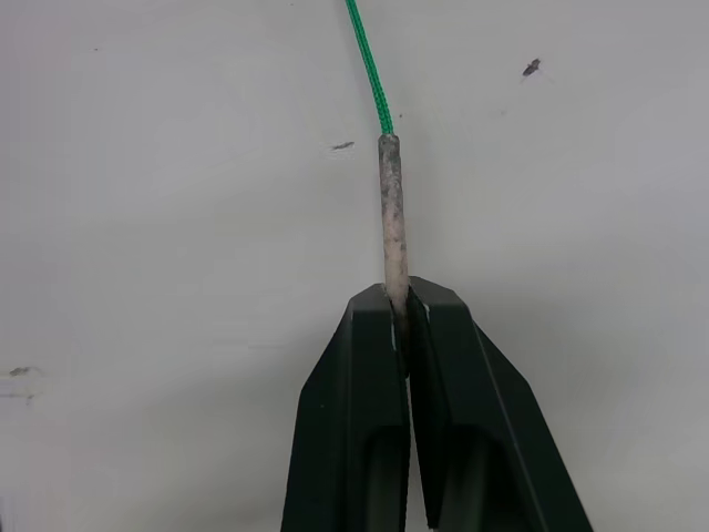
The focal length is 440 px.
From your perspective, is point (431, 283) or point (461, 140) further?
point (461, 140)

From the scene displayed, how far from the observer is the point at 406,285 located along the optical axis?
0.299 feet

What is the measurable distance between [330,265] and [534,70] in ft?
0.270

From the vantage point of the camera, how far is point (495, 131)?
11.6cm

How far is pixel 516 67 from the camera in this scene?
0.123m

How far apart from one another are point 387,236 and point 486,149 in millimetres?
40

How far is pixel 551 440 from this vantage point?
0.060 m

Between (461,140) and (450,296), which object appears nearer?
(450,296)

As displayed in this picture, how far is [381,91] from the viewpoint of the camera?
11.2cm

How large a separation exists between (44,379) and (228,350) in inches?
1.88

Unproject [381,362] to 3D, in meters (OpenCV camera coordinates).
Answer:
(0.004, 0.015, 0.067)

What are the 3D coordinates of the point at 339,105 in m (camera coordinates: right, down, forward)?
(-0.004, -0.042, 0.115)

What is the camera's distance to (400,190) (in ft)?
0.322

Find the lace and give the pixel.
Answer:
(389, 211)

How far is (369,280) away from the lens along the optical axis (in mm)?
102

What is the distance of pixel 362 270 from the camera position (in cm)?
10.3

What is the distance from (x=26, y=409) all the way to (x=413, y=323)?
0.096m
